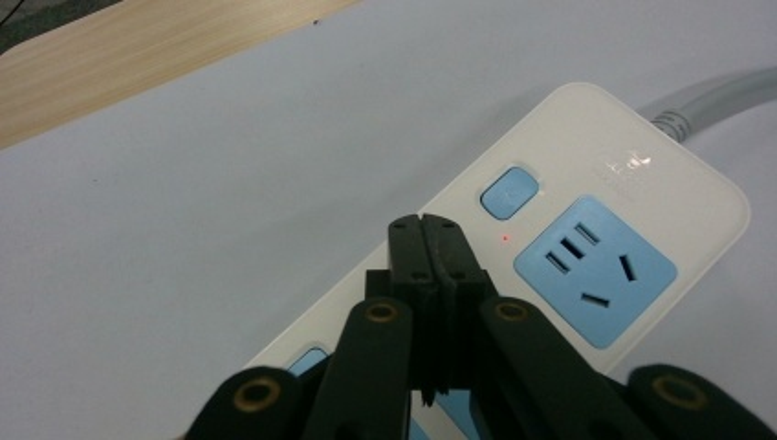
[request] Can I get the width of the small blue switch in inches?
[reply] 0.5 inches
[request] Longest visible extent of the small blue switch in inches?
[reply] 0.7 inches
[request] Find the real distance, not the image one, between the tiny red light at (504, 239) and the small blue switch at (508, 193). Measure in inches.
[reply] 0.6 inches
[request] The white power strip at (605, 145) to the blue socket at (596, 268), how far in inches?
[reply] 1.6 inches
